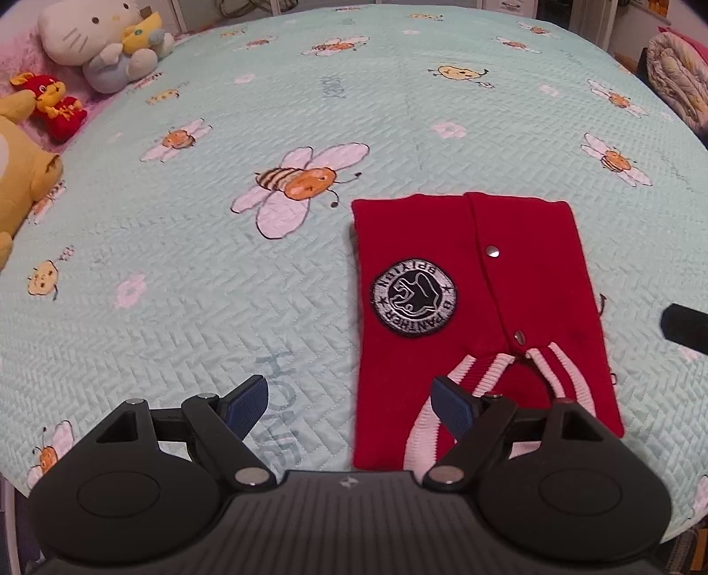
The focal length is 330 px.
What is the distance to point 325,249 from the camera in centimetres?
34.3

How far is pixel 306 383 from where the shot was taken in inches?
10.82

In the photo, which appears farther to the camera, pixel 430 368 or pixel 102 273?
pixel 102 273

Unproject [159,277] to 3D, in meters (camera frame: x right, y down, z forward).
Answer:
(-0.227, -0.026, 0.349)

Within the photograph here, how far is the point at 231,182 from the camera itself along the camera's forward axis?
16.47 inches

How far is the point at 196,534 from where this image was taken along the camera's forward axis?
0.046 meters

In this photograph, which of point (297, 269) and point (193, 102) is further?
point (193, 102)

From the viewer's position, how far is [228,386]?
0.277m

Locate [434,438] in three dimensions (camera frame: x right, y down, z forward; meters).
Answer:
(0.059, 0.096, 0.210)

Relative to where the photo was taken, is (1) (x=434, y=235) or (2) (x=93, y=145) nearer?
(1) (x=434, y=235)

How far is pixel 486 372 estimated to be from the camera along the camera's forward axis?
0.218 metres

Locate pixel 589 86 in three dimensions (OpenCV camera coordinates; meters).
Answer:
(0.620, -0.551, 0.541)

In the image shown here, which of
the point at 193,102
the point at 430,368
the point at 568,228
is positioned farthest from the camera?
the point at 193,102

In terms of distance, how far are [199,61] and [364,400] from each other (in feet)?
3.643

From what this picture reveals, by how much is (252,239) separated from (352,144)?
0.661 ft

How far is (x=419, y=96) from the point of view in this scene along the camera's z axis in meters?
0.494

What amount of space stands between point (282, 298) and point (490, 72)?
666mm

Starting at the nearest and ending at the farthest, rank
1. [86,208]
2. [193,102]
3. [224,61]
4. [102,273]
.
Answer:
[102,273]
[86,208]
[193,102]
[224,61]

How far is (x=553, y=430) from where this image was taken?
0.065 m

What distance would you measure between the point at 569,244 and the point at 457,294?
14.3 cm

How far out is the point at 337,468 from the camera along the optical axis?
0.775 ft

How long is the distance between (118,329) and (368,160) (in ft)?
1.247

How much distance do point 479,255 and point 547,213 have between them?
0.349 ft
